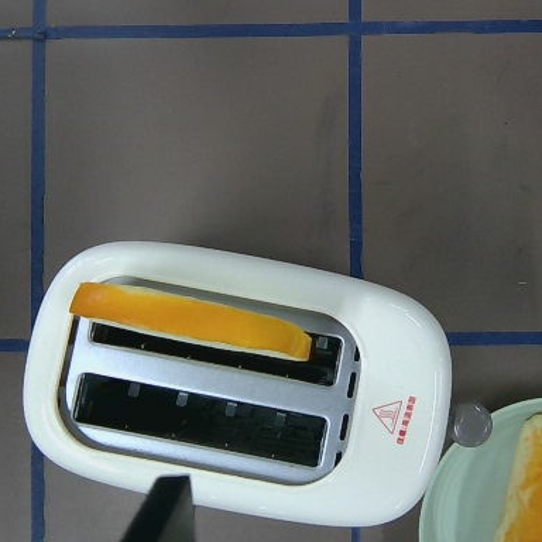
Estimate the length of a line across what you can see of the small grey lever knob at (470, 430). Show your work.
Physical size ≈ 2.3 cm
Edges: (470, 402), (470, 446)
Size in pixels = 446 - 402 = 44 px
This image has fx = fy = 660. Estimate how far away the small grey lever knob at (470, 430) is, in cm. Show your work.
Depth = focal length × physical size / size in pixels = 660 × 2.3 / 44 = 34.5 cm
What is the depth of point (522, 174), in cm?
49.8
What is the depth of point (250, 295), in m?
0.337
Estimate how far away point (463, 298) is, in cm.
49.7
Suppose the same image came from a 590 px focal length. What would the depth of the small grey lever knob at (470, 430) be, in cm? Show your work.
Depth = focal length × physical size / size in pixels = 590 × 2.3 / 44 = 30.8 cm
